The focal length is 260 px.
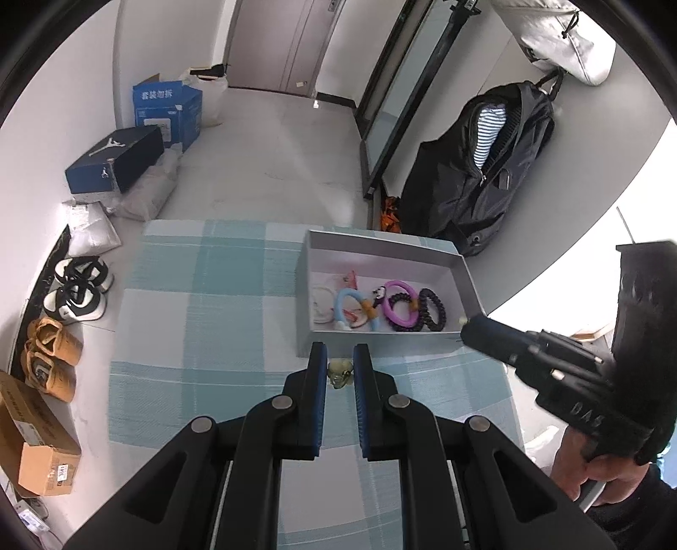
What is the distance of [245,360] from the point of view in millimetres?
210

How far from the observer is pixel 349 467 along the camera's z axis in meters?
0.186

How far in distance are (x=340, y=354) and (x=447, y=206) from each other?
393 mm

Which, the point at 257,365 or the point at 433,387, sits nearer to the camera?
the point at 257,365

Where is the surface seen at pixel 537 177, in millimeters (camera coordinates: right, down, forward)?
(397, -223, 373)

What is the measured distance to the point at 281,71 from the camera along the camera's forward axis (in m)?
1.595

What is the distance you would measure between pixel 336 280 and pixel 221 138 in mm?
1295

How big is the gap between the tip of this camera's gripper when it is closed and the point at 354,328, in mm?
128

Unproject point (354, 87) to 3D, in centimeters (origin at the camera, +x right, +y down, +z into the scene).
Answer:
(14.3, -174.9, 177.6)

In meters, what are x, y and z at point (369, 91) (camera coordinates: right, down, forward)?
(0.236, -1.509, 1.571)

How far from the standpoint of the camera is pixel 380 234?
0.347 m

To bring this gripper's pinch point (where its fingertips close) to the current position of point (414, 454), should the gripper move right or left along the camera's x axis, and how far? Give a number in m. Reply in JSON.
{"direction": "right", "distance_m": 0.020}

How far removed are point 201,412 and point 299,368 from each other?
0.096 m

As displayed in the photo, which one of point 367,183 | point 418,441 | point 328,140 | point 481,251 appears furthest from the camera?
point 328,140

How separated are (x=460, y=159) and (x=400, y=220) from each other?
0.284 metres

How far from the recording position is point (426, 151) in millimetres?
549

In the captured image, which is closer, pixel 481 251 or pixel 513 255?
pixel 513 255

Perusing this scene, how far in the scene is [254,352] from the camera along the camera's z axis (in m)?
0.217

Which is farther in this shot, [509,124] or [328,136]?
[328,136]

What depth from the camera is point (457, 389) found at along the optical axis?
256 mm

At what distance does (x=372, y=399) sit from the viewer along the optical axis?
8.0cm

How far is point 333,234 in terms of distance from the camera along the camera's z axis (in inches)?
9.21

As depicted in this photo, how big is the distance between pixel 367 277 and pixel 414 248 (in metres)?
0.064

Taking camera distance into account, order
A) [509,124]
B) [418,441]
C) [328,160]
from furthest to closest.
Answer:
[328,160] > [509,124] > [418,441]

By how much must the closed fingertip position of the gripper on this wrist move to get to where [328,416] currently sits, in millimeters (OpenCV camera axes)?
(-8, 76, 76)

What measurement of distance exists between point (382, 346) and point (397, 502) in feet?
0.505

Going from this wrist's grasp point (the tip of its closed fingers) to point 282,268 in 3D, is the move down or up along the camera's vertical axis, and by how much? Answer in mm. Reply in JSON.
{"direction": "up", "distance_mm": 57}
